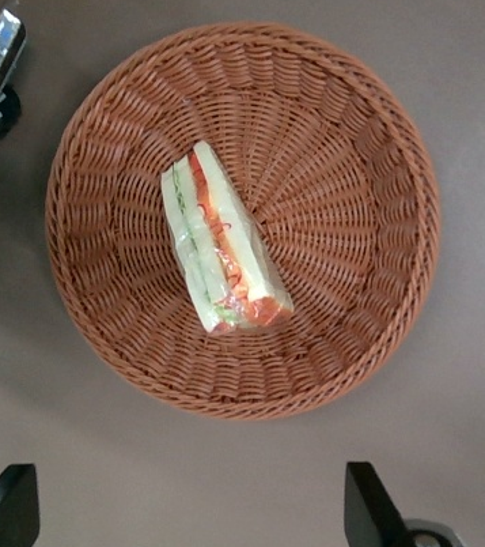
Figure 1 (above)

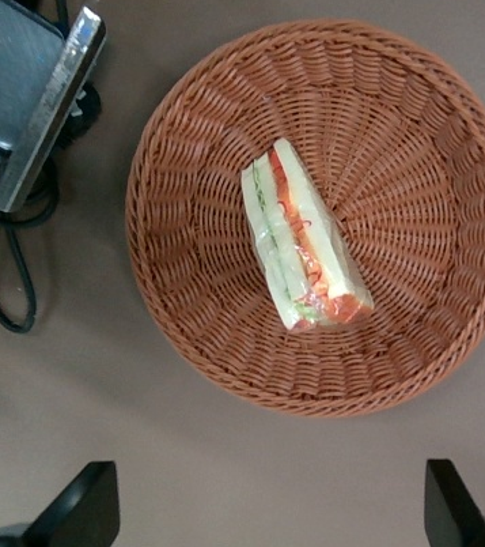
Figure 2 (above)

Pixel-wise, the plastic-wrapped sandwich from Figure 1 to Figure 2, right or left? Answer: Right
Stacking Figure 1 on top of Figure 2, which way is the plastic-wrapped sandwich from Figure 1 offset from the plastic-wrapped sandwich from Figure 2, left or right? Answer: Left
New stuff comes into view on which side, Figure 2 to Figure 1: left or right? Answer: Right
